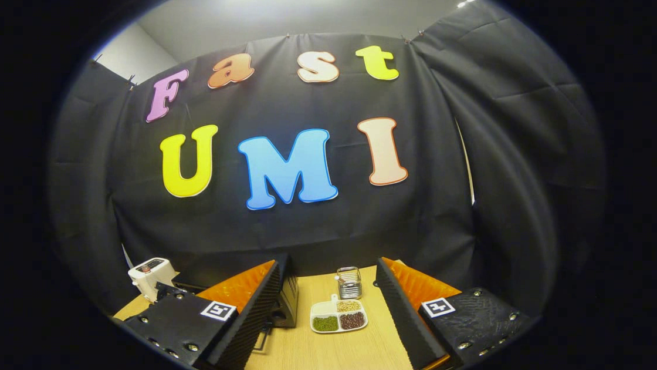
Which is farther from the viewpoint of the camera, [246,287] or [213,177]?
[213,177]

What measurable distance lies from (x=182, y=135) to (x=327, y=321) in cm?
99.7

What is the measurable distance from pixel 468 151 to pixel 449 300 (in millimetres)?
954

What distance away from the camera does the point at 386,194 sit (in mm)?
763

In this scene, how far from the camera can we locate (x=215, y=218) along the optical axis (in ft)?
2.14

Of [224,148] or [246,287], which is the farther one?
[224,148]

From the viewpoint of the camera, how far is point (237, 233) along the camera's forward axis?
66.6 centimetres

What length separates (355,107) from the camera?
0.79 meters

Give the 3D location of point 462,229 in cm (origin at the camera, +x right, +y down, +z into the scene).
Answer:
(67.4, 25.4, 74.4)

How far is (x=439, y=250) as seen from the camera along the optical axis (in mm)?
745

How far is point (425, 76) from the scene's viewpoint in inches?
31.85

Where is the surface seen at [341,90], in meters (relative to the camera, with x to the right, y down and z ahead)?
(0.065, -0.510, 0.794)

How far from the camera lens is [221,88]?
705 mm

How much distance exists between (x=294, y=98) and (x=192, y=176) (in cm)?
59.7

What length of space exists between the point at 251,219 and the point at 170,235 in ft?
1.39

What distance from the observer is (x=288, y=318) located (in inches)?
13.89

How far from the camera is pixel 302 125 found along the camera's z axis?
0.75 m

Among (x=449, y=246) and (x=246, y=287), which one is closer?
(x=246, y=287)

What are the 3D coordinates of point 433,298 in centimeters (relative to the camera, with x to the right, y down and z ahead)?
(6.1, 7.4, 7.7)

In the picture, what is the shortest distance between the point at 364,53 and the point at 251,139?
2.913 feet

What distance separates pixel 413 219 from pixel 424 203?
101 millimetres
